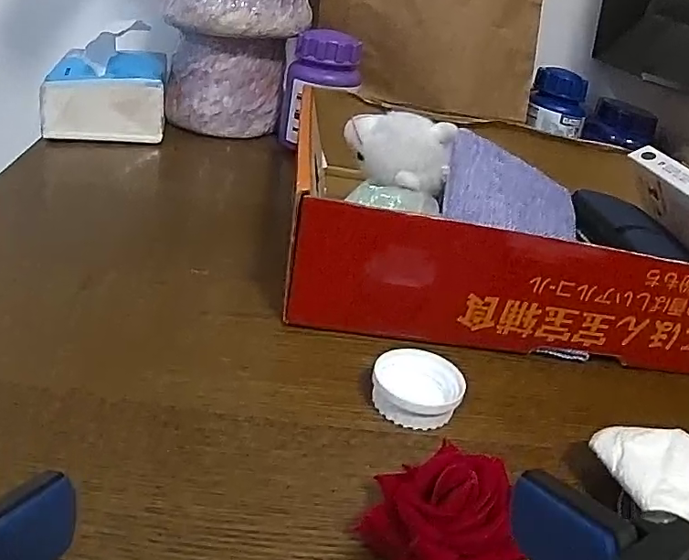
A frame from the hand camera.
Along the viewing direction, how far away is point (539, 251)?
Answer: approximately 12.3 inches
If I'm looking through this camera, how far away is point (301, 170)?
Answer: approximately 12.8 inches
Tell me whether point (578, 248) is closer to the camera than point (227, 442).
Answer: no
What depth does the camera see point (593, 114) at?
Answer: approximately 26.4 inches
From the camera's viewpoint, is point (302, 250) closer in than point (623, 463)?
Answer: no
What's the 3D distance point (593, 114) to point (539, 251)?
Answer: approximately 16.9 inches
